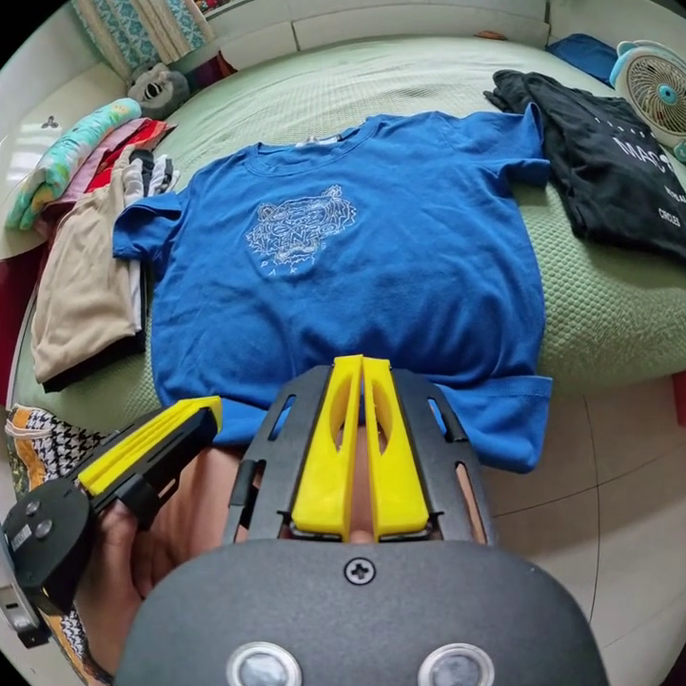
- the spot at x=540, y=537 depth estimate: 0.390 metres
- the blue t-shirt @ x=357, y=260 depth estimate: 0.228 metres
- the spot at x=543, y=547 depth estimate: 0.378 metres
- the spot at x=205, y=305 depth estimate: 0.271 metres
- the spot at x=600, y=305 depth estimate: 0.162 metres
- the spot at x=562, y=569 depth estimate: 0.335 metres
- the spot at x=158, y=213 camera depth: 0.298 metres
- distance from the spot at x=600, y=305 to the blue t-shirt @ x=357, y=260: 0.222 metres
